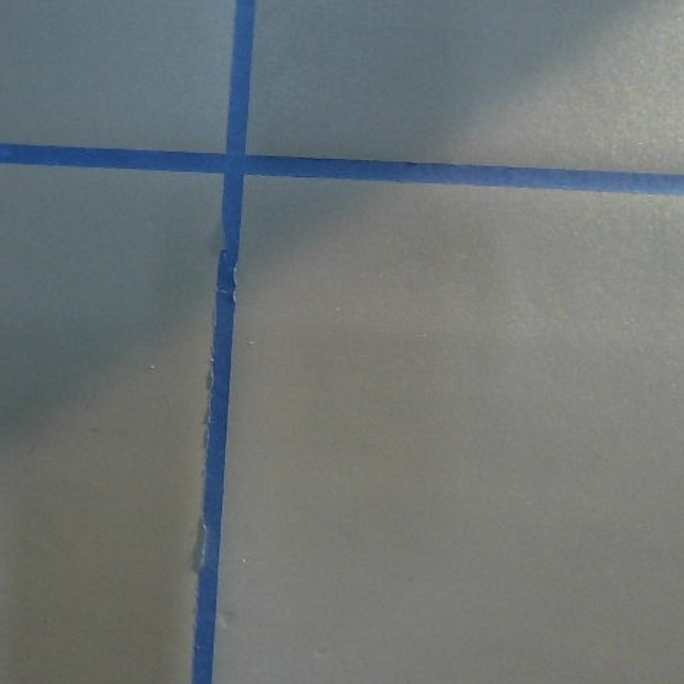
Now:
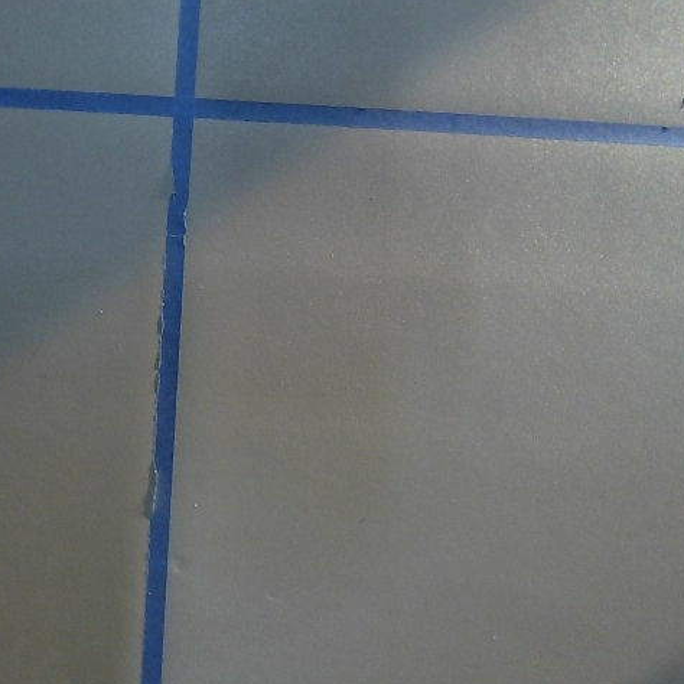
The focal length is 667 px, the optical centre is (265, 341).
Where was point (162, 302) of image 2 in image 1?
[212, 357]
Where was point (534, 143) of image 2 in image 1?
[590, 196]
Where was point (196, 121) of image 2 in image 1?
[247, 178]
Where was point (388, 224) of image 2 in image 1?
[439, 279]
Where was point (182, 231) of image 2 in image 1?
[232, 287]
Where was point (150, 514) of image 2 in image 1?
[199, 568]
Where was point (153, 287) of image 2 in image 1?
[203, 343]
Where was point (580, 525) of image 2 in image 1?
[637, 588]
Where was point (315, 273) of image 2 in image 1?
[364, 328]
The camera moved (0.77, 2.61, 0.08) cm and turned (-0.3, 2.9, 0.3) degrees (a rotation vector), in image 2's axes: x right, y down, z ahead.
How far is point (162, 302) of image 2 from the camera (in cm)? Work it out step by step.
Same point in image 1: (212, 357)
Lens distortion: small
Without the rotation = (212, 357) rotated by (0.3, -2.9, -0.3) degrees = (178, 354)
Parallax in y = 354 − 302 = 52 px
Pixels from centre = 354 − 341 = 13 px
Depth = (focal length × move down − pixels from centre × move ahead) / parallax = (667 × 2.61 − 13 × 0.08) / 52 = (1740.87 − 1.04) / 52 = 1739.83 / 52 = 33.5 cm
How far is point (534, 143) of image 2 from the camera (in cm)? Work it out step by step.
Same point in image 1: (590, 196)
Lens distortion: small
Without the rotation = (590, 196) rotated by (0.3, -2.9, -0.3) degrees = (549, 194)
Parallax in y = 194 − 143 = 51 px
Pixels from centre = 194 − 341 = -147 px
Depth = (focal length × move down − pixels from centre × move ahead) / parallax = (667 × 2.61 − (-147) × 0.08) / 51 = (1740.87 − (-11.76)) / 51 = 1752.63 / 51 = 34.4 cm
